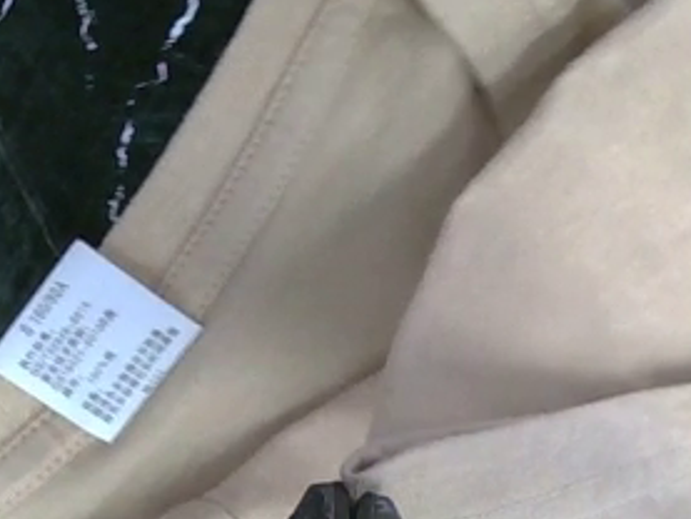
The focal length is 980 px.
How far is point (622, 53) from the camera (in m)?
0.20
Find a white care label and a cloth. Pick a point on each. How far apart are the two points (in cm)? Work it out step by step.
White care label: pixel (96, 340), depth ≈ 19.5 cm
Cloth: pixel (522, 210), depth ≈ 20.6 cm
Gap in the image plane ≈ 9.2 cm
Depth gap = 20.6 - 19.5 = 1.1 cm
Straight-line distance = √(gap in the image plane² + depth gap²) = √(9.2² + 1.1²) = 9.3 cm
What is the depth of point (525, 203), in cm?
20.6
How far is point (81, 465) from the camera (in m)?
0.20
